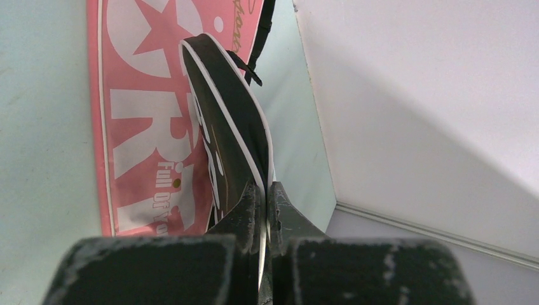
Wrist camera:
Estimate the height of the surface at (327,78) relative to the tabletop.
3.4 cm

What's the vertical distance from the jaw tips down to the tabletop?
19.9 cm

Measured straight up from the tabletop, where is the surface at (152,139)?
2.2 cm

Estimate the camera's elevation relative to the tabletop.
27.0 cm

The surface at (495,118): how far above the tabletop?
37.4 cm

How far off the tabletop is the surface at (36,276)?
0.0 cm

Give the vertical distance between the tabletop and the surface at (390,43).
17.1 cm

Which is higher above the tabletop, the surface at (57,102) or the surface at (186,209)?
the surface at (186,209)

